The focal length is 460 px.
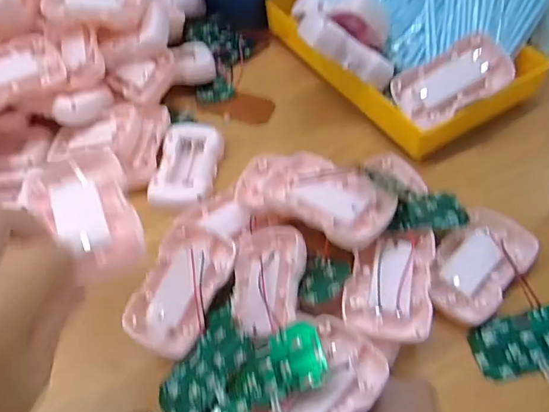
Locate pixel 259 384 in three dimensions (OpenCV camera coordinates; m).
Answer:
(-0.009, 0.107, 0.271)

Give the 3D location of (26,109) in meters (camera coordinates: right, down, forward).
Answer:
(-0.228, -0.089, 0.425)

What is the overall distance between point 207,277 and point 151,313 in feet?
0.150

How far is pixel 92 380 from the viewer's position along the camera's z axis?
30.9 cm

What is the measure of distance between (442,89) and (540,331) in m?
0.201

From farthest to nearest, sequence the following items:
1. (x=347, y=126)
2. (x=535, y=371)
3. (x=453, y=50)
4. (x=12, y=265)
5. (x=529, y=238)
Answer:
(x=347, y=126) > (x=453, y=50) > (x=529, y=238) > (x=535, y=371) > (x=12, y=265)

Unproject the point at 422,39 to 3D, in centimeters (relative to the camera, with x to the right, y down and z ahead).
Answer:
(13.1, -14.7, 41.8)

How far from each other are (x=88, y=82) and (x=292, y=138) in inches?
7.37

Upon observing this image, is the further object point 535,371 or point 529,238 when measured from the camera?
point 529,238

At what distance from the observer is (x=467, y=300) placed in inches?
12.59

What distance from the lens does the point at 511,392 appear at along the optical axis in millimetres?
289

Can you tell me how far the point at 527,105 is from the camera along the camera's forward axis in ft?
1.421

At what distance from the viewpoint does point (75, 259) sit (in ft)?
0.709

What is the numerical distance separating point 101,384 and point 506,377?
269 millimetres

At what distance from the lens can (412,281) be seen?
0.303 metres

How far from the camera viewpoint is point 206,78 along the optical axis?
46.7 cm

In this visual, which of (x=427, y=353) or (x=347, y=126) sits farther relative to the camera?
(x=347, y=126)

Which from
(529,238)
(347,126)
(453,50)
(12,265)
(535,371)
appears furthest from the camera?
(347,126)

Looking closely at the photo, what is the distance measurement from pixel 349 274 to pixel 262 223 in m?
0.091

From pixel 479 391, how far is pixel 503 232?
120 mm

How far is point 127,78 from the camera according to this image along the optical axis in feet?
1.456

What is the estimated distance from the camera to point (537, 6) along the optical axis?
419mm
